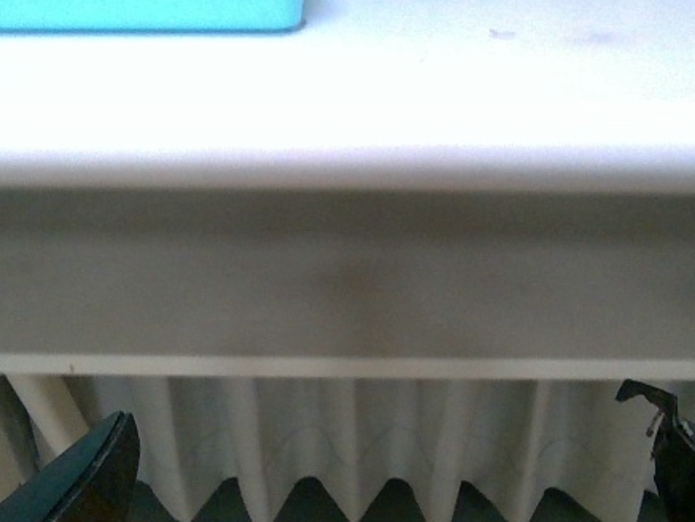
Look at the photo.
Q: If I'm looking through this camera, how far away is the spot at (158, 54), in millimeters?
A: The depth is 278 mm.
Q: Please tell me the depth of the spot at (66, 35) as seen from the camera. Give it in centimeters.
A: That's 29.9 cm.
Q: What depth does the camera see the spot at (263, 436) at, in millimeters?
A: The depth is 812 mm.
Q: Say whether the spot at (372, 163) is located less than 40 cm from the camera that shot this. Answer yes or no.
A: Yes.
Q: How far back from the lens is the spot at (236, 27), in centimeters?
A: The camera is 31.1 cm from the spot at (236, 27).
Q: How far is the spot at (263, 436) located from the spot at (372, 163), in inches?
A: About 26.3 in, straight-line.
